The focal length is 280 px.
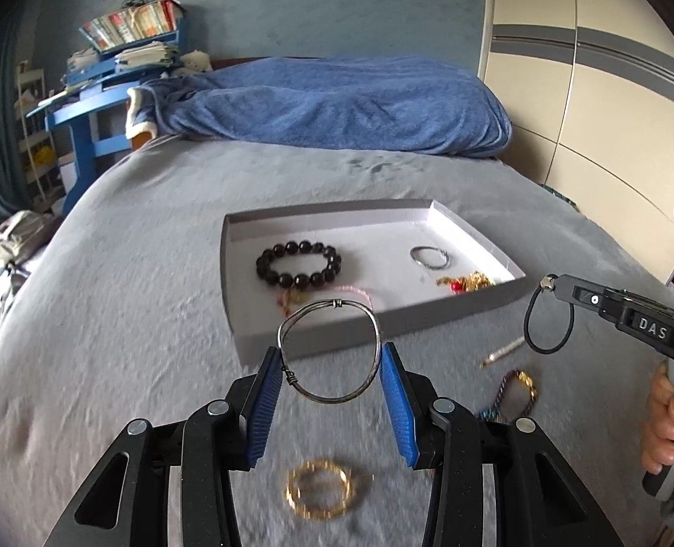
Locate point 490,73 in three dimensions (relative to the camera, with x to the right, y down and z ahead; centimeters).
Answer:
(107.6, -141.1, 140.0)

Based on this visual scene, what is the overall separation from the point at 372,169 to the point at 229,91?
2.000ft

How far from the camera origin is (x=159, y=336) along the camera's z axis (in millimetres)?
200

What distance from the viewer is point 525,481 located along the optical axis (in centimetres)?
4.1

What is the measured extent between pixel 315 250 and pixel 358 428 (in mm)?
196

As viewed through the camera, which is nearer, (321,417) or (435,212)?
(321,417)

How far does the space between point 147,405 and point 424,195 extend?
0.532 m

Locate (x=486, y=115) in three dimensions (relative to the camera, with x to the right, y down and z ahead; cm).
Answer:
(54.0, -57.7, 80.6)

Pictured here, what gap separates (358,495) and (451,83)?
1177 millimetres

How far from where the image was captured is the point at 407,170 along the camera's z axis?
63.5 cm

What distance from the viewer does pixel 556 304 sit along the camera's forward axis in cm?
28.1

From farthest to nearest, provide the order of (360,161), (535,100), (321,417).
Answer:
(535,100)
(360,161)
(321,417)

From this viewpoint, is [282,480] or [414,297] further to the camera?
[414,297]

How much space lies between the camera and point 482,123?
805mm

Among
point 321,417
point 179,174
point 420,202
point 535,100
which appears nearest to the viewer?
point 321,417

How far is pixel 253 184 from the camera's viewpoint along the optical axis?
47.3 cm

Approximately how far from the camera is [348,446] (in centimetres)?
15.2

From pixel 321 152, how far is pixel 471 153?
1.868 ft

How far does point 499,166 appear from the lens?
865 millimetres

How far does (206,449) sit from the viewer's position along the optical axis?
0.054 meters

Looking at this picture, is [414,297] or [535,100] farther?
[535,100]

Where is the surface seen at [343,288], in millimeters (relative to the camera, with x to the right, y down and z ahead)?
(6, 14, 267)

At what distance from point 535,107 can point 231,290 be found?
1827mm
